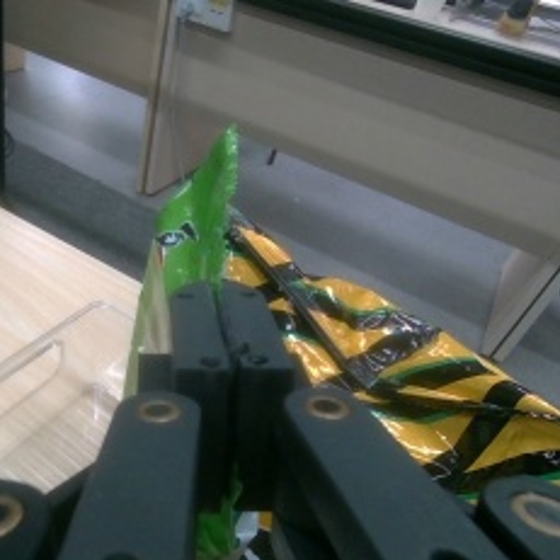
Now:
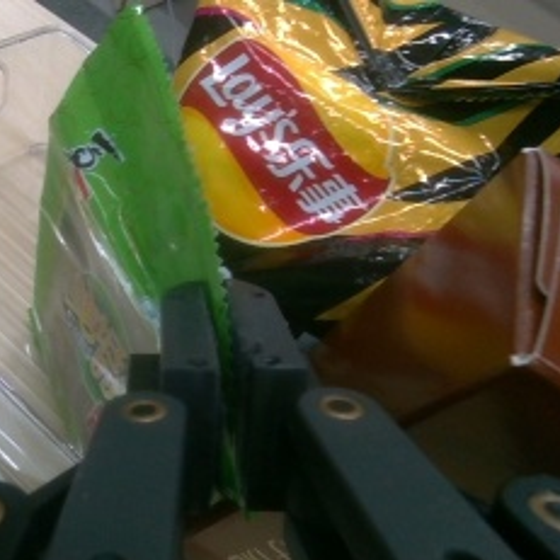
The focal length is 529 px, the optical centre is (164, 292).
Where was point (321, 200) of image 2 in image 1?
hidden
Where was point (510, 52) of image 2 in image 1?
[448, 364]
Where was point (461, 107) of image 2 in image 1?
[421, 408]
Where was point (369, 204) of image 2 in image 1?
hidden
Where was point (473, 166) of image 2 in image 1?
[440, 461]
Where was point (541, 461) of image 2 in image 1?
on the gripper
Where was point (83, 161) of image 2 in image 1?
hidden
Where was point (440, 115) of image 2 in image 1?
[405, 412]
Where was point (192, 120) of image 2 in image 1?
hidden
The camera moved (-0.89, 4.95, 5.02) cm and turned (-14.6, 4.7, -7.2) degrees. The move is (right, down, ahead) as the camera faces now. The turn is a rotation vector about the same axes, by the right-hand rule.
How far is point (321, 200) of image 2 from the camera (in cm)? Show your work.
Match in image 1: hidden, so can't triangulate
Depth by eye: about 13.7 cm
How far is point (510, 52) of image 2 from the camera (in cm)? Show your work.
Match in image 1: (448, 364)
Lens distortion: small
Without the rotation = (448, 364) rotated by (14.6, -4.7, 7.2) degrees = (390, 259)
Parallax in y = 259 - 52 = 207 px
Pixels from centre = 259 - 292 = -33 px
Depth = (focal length * move down - pixels from centre * move ahead) / parallax = (529 * 4.95 - (-33) * 5.02) / 207 = (2618.55 - (-165.66)) / 207 = 2784.21 / 207 = 13.5 cm
